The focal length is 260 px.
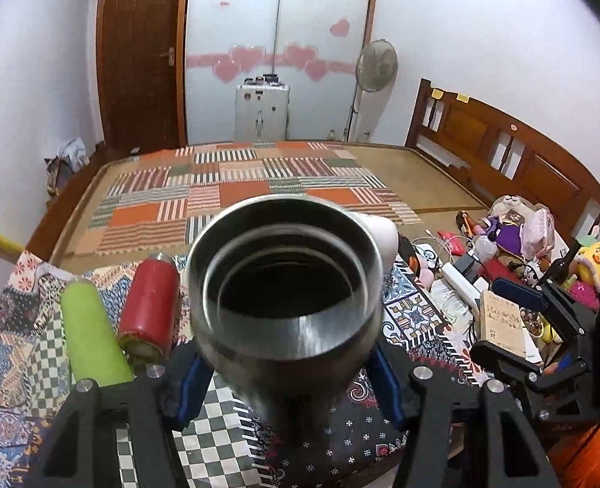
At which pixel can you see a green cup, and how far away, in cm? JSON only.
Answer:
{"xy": [94, 333], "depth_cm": 19.1}

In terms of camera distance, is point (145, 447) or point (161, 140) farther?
point (161, 140)

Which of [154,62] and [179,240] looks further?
[154,62]

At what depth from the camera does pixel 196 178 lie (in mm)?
956

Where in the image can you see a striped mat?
(248, 191)

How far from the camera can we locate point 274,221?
0.352 ft

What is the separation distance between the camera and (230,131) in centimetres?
199.5

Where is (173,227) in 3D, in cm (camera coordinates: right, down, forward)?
(-37.2, -5.0, 71.3)

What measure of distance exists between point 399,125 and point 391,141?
15.5 cm

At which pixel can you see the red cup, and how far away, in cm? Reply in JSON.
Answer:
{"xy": [150, 307], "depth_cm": 23.2}

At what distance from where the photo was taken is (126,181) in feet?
3.024

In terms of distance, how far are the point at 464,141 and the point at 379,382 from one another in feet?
5.198

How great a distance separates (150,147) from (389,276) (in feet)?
9.089

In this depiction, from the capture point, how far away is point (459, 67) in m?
1.074

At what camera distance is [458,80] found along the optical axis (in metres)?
1.126

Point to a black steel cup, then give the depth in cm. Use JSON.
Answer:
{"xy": [286, 285], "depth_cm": 11.9}

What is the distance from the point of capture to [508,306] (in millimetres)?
451

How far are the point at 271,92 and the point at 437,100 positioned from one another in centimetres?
107.8

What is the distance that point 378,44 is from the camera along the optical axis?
1.372 meters

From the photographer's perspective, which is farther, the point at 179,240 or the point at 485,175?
the point at 485,175

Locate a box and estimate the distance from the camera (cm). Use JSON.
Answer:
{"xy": [500, 324], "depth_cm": 40.7}

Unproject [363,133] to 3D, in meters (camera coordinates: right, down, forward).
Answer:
(0.586, -1.010, 2.200)
